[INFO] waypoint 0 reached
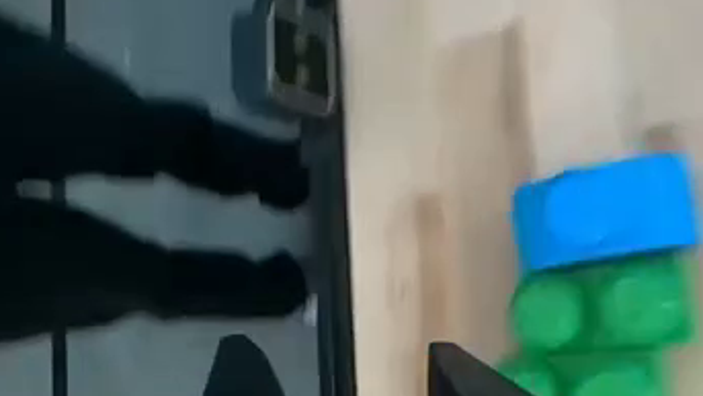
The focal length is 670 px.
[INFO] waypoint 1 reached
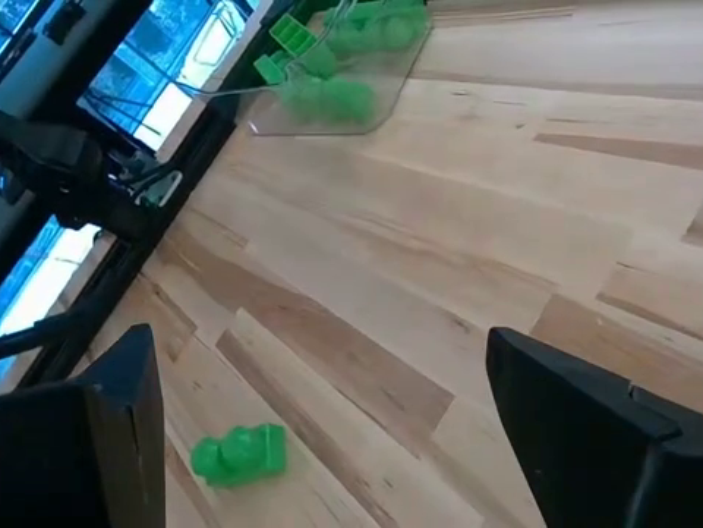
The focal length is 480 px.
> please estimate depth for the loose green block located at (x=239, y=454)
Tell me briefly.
I'd say 12.7 in.
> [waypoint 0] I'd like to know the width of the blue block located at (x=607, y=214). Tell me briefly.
The blue block located at (x=607, y=214): about 1.3 in.
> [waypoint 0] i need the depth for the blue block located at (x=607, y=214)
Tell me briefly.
The depth is 8.9 in.
